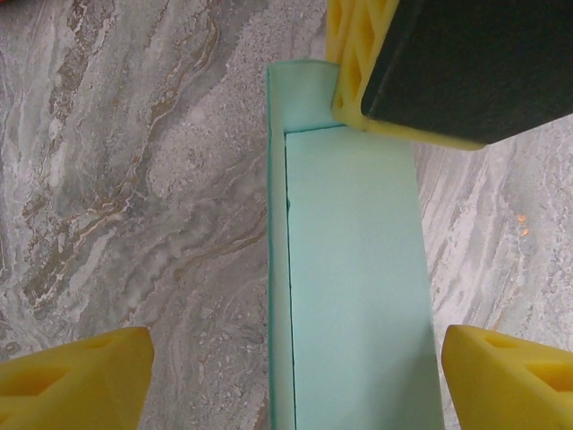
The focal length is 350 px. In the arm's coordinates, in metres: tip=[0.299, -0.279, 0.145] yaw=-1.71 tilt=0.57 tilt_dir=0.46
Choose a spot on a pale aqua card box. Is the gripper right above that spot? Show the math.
Pale aqua card box: at (353, 362)
Going straight down, the gripper lands at: (308, 335)
Offset right in the picture ≈ 0.012 m
Offset up in the picture ≈ -0.007 m
Picture right, in the arm's axes = (cos(yaw), sin(yaw)) = (cos(-1.71), sin(-1.71)) = (-0.139, -0.990)
Picture up, in the arm's axes = (-sin(yaw), cos(yaw)) = (0.990, -0.139)
Move = offset right × picture right + offset up × picture up = 0.012 × (-0.139, -0.990) + (-0.007) × (0.990, -0.139) = (-0.009, -0.011) m
Goal = tip + move = (0.299, -0.279) + (-0.009, -0.011) = (0.290, -0.290) m
Length of the move = √((-0.009)² + (-0.011)²) = 0.014 m
Lined up (within 0.02 m)? 0.014 < 0.02, so yes
